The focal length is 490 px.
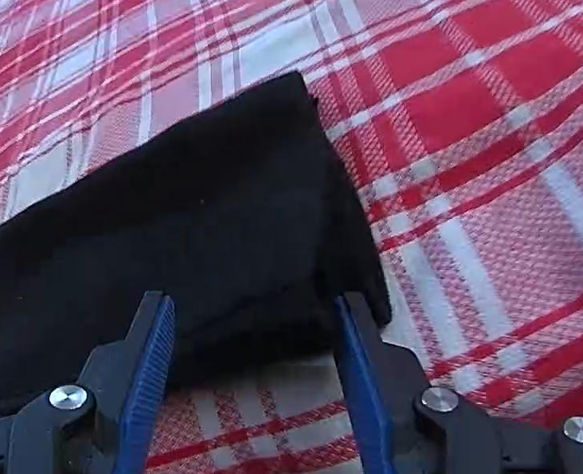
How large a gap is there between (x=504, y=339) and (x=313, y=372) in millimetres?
55

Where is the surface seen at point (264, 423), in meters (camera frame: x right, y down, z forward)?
(-0.007, 0.055, 0.137)

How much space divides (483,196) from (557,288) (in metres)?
0.040

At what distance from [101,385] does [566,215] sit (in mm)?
134

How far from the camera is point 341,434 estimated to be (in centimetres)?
13.1

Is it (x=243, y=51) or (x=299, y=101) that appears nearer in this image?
(x=299, y=101)

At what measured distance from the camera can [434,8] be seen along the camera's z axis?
217mm

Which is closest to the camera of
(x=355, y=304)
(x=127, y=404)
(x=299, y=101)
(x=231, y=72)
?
(x=127, y=404)

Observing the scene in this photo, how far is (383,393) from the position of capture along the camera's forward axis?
84mm

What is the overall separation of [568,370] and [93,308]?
17.5 centimetres

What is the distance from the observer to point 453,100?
175mm

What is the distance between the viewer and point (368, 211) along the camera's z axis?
16.6cm

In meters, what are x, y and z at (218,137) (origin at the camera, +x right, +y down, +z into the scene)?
(-0.030, -0.041, 0.197)

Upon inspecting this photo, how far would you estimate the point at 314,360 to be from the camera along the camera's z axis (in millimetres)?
139

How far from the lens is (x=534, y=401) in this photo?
0.118 metres

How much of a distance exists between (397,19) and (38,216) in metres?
0.212

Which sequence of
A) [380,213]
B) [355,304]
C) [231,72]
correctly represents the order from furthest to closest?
[231,72]
[380,213]
[355,304]

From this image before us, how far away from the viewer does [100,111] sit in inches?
11.44

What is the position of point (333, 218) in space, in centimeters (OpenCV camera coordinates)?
(1.3, -0.6, 15.7)

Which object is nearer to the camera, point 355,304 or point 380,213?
point 355,304

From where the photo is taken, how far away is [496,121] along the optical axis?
0.526 ft

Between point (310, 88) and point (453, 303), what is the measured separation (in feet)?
0.414

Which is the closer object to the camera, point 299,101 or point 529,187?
point 529,187
